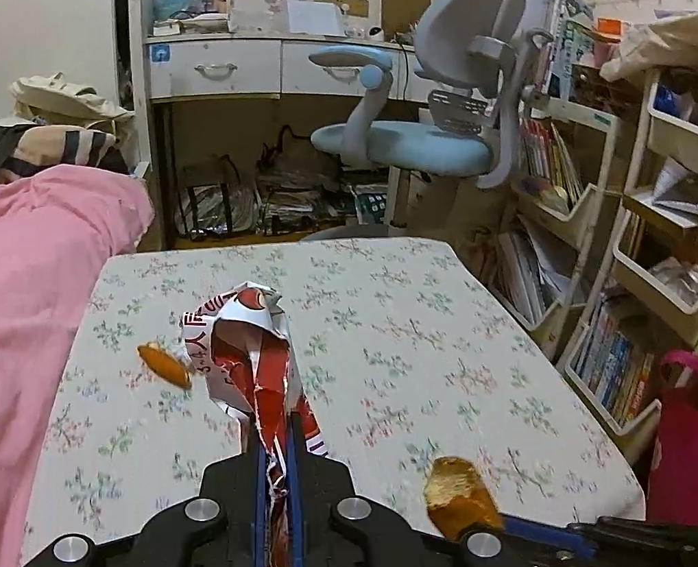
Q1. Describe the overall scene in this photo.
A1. A dark gripper holds a crumpled red and white wrapper over a table covered in a floral cloth, with pieces of what looks like bread on and near the table. Behind it are a white desk and a light blue swivel chair. Something covered in pink fabric is on the left, and shelves of books and papers stand on the right.

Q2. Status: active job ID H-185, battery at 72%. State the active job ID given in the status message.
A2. H-185

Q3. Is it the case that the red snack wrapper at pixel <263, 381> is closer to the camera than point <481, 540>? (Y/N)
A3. N.

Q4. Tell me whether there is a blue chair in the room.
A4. Yes, there is.

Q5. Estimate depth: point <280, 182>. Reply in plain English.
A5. It's roughly 1652 millimeters from the lens.

